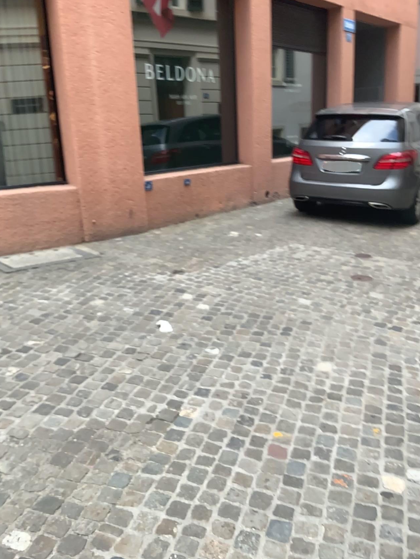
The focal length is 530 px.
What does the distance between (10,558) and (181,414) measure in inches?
44.0

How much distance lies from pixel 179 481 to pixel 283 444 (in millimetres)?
575

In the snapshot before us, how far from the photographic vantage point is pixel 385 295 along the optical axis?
15.5ft

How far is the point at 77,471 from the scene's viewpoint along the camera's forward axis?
7.65 feet

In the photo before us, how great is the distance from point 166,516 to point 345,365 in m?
1.73

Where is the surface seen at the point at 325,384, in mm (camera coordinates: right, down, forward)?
(686, 626, 3176)

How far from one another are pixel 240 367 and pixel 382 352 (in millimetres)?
1019

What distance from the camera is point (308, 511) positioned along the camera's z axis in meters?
2.18

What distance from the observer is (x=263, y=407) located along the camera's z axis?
2.92 m

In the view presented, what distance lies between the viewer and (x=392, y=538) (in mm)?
2082

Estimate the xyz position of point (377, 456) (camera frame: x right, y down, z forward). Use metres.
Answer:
(0.79, 0.84, 2.54)

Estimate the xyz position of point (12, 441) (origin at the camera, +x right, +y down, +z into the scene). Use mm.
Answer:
(-930, 766, 2505)

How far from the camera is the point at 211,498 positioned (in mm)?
2219

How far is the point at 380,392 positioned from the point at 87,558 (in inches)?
75.1

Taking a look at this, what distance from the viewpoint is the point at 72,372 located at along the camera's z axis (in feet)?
10.4

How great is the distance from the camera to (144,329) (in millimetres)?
3795

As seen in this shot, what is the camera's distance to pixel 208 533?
2.04 metres
